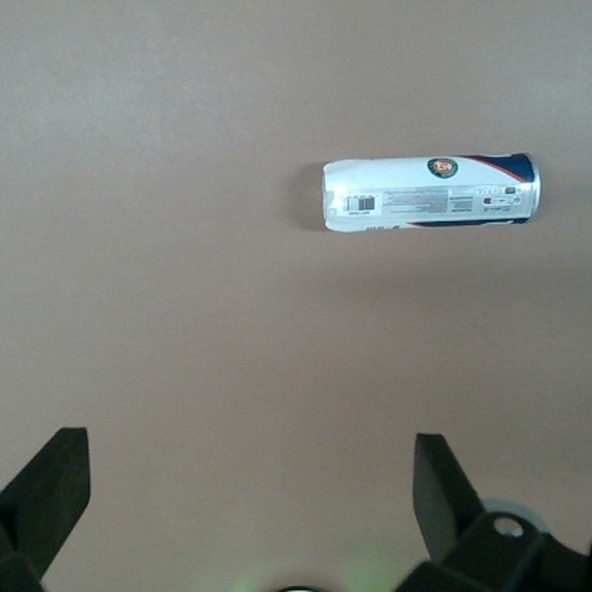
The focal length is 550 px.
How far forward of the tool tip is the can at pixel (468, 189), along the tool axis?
about 39 centimeters
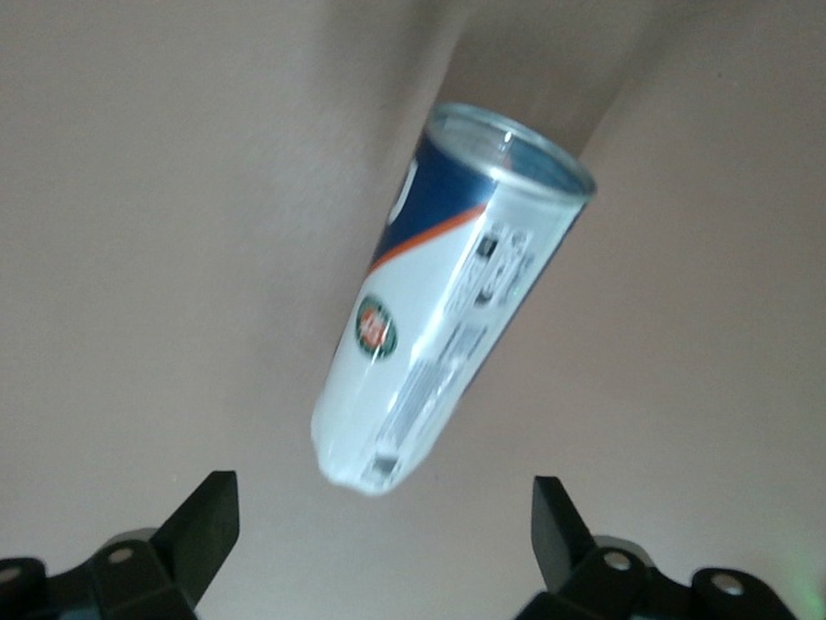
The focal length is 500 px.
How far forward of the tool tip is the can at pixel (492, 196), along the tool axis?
about 2 centimeters
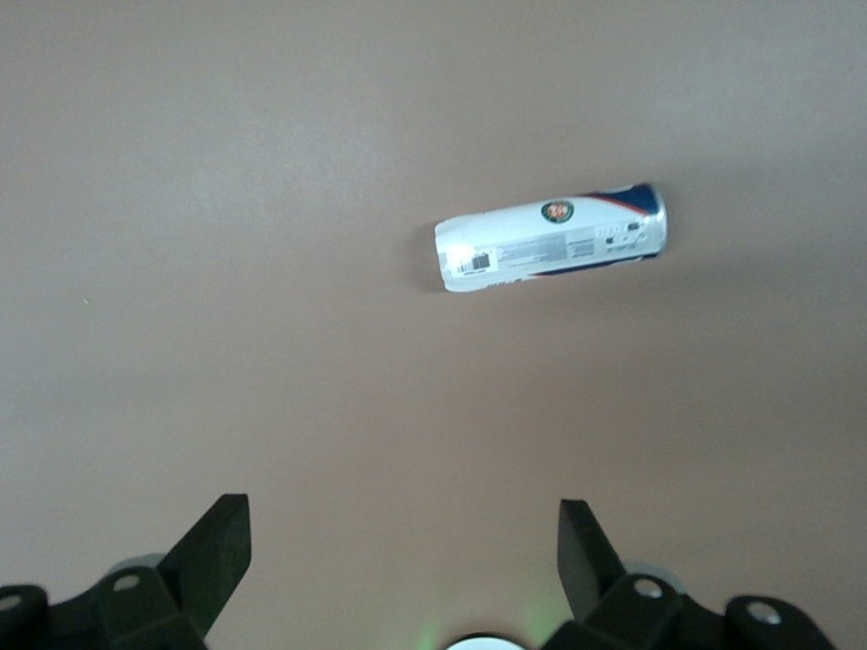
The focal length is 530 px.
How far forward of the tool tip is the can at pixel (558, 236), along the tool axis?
about 33 centimeters
